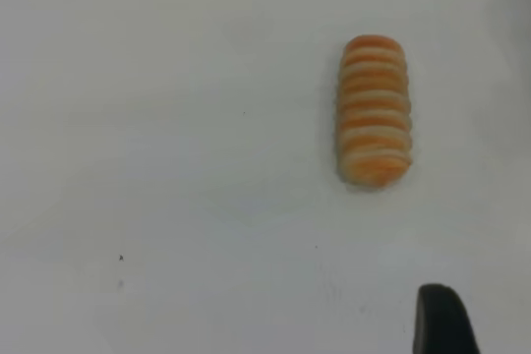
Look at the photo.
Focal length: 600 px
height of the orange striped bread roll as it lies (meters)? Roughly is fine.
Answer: roughly 0.04 m
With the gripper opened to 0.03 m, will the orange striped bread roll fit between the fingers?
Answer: no
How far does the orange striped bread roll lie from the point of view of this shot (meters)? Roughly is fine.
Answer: roughly 0.50 m
